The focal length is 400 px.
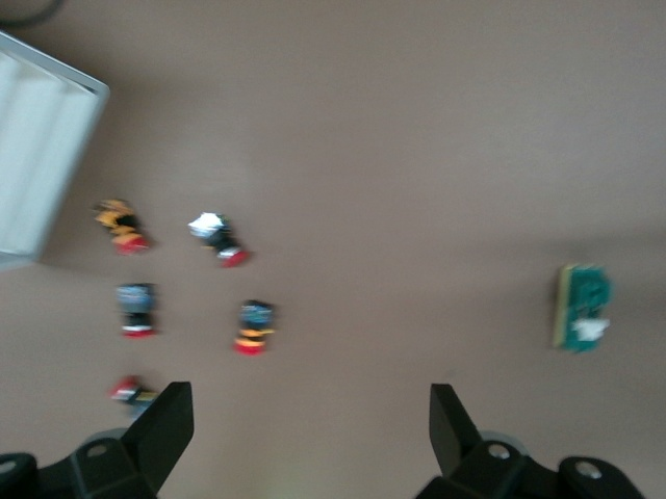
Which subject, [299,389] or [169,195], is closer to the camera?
[169,195]

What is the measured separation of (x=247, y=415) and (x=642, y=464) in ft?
2.06

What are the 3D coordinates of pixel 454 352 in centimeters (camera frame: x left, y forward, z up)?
(-18.0, 61.3, -15.1)

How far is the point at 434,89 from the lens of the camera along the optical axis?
562 millimetres

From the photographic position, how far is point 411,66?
0.56m

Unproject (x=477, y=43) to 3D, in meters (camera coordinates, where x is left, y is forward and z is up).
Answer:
(-0.195, 0.553, 0.292)

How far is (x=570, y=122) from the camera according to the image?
0.57m

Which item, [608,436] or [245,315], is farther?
[608,436]

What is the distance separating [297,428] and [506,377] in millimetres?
334

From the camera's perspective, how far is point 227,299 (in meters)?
0.60

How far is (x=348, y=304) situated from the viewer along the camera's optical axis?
60.4 cm

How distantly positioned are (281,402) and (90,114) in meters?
0.50

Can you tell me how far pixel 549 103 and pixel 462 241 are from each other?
22.8cm

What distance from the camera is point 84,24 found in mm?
555

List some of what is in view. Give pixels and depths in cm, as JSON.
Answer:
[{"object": "switch", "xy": [583, 308], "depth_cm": 56.1}]

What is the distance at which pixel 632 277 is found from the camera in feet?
1.95

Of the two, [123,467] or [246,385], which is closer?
[123,467]

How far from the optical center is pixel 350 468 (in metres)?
0.64
